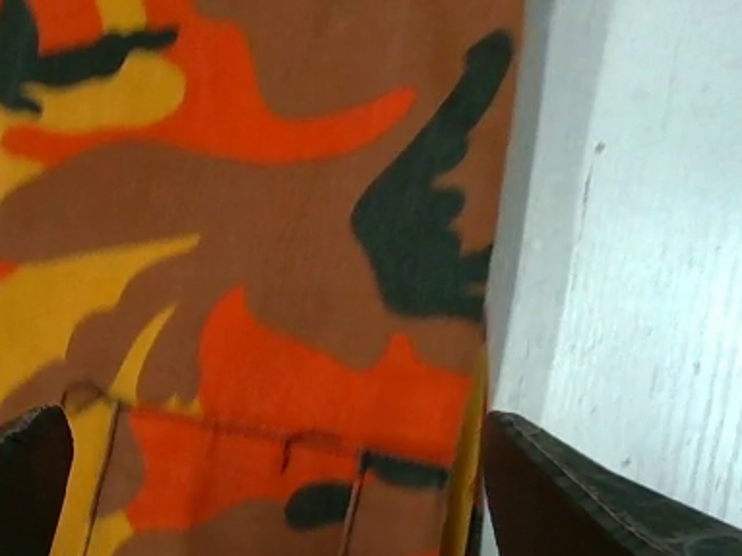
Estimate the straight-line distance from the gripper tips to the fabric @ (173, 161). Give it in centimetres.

10.3 cm.

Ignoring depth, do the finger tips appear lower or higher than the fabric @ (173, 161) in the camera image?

Lower.

